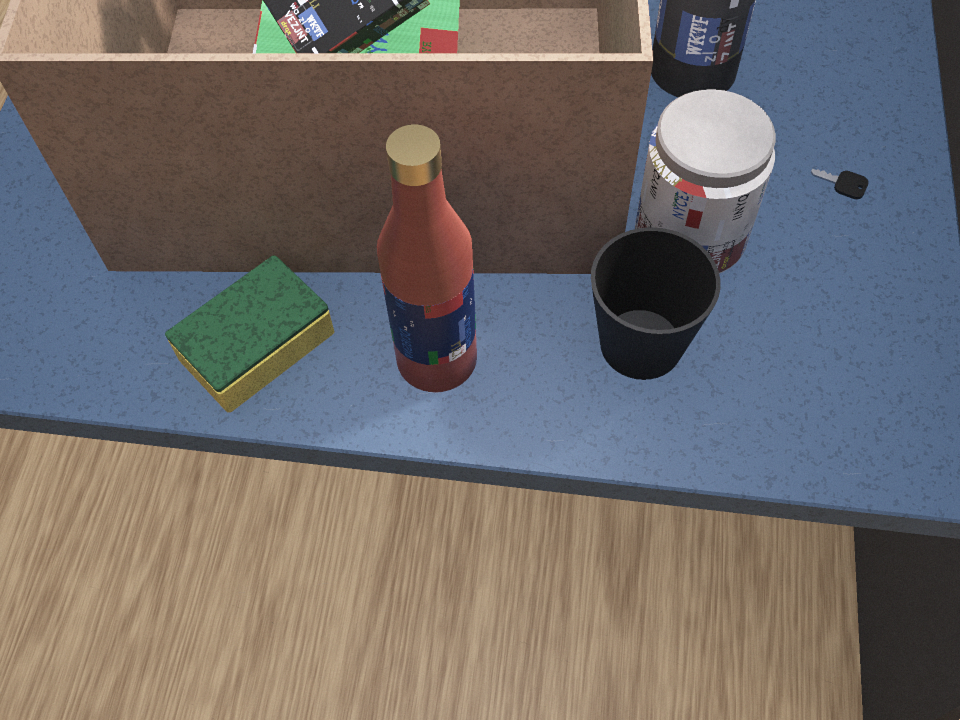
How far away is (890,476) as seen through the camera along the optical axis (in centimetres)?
71.8

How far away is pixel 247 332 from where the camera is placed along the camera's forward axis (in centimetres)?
74.2

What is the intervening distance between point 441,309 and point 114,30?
37.3 centimetres

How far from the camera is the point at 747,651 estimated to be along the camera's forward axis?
4.588 ft

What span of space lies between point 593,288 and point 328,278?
0.225 m

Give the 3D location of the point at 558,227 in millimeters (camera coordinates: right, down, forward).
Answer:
(57, -97, 758)

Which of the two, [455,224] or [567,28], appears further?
[567,28]

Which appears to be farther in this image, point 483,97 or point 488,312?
point 488,312

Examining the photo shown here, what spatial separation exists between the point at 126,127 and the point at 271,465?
3.054ft

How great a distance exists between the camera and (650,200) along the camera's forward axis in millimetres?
759

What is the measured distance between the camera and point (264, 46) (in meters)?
0.823

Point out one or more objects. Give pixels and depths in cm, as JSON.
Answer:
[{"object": "cup", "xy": [651, 297], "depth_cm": 77.3}, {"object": "key", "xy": [845, 182], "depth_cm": 84.5}]

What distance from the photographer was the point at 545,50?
92.7cm

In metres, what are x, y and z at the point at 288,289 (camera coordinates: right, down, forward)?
(-0.140, -0.052, 0.760)

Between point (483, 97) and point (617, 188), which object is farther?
point (617, 188)

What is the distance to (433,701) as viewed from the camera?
4.508ft

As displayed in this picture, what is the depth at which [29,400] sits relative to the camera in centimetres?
76.2

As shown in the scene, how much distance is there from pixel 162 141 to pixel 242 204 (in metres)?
0.076
